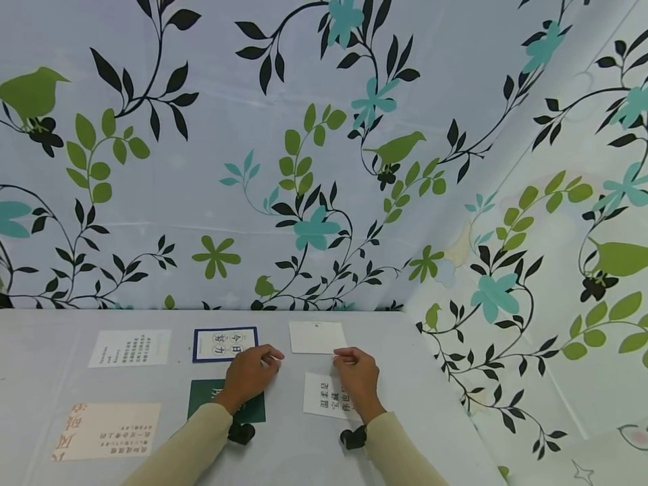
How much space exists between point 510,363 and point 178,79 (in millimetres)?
802

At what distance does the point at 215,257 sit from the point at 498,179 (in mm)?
624

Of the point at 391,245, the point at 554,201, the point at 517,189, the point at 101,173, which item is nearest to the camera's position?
the point at 101,173

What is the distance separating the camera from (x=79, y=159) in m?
0.480

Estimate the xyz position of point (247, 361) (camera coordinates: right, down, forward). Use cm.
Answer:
(-14.7, 25.3, 61.6)

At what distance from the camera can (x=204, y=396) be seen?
60.9 cm

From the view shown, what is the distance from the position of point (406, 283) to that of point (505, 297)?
295 millimetres

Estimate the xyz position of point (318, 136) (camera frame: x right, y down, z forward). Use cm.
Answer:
(-1.1, -20.5, 56.3)

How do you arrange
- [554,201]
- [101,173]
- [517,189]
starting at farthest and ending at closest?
[517,189]
[554,201]
[101,173]

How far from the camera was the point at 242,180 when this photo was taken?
1.905ft

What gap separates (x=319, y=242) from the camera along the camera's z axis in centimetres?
73.4

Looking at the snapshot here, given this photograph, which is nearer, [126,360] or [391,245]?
[126,360]

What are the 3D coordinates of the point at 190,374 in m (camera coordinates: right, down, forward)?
(-0.269, 0.293, 0.636)

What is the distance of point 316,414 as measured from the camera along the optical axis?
2.118 feet

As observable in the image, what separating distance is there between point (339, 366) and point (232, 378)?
8.89 inches

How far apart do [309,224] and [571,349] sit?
0.501 metres

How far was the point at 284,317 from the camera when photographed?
826mm

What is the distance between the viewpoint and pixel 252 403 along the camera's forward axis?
24.67 inches

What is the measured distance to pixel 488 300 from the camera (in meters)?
0.712

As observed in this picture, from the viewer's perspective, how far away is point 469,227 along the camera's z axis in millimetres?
770

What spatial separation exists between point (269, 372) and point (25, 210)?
0.532m

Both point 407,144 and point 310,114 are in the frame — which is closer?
point 310,114

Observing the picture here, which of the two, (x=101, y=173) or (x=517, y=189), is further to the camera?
(x=517, y=189)
